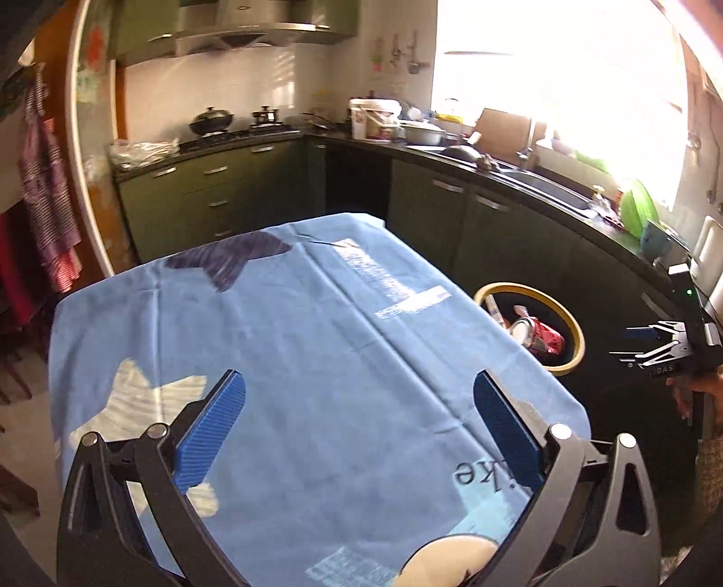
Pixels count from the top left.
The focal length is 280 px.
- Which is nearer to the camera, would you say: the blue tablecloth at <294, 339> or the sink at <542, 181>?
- The blue tablecloth
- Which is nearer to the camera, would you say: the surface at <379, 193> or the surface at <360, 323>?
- The surface at <360, 323>
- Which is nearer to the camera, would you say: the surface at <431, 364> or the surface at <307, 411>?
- The surface at <307, 411>
